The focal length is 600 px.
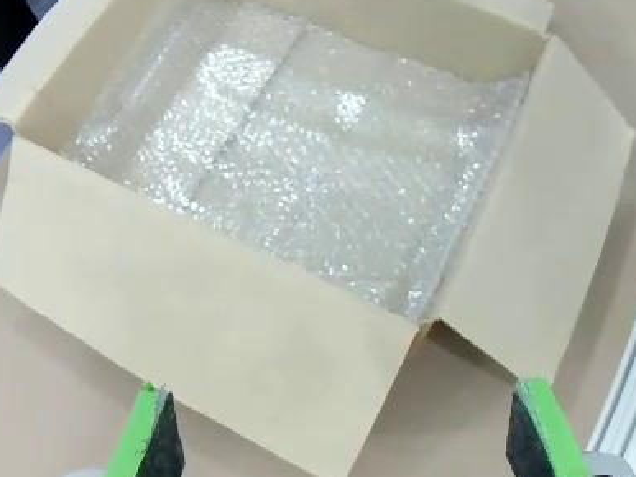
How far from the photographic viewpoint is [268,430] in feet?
1.295

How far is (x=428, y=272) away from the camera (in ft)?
1.509

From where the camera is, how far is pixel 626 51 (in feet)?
1.746

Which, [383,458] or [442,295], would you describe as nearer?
[442,295]

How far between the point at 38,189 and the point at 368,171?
26.7 centimetres

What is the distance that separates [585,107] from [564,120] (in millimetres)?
33

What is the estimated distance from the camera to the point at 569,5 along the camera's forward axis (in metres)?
0.556

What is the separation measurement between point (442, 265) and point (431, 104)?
0.149 m

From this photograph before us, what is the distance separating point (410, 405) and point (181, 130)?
0.998 feet

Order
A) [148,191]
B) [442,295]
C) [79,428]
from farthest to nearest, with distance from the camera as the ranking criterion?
1. [148,191]
2. [79,428]
3. [442,295]

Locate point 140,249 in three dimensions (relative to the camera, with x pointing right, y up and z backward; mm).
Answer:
(-123, -8, -403)

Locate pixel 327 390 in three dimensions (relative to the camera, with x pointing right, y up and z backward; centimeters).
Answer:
(0.6, -9.8, -37.6)

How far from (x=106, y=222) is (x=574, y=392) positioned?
37.6 cm

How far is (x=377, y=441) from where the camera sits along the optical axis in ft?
1.398

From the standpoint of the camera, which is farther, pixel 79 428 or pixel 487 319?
pixel 79 428

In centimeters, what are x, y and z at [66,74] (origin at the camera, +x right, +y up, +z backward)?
(-21.7, 14.1, -47.0)

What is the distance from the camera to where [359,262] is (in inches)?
18.37

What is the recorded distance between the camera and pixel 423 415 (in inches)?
16.94

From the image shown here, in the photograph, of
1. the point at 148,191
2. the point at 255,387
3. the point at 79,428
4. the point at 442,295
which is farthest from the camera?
the point at 148,191

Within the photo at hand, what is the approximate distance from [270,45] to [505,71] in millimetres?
218

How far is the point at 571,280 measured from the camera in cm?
40.6

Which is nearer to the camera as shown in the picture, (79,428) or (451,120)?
(79,428)

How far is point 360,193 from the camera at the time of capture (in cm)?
48.8
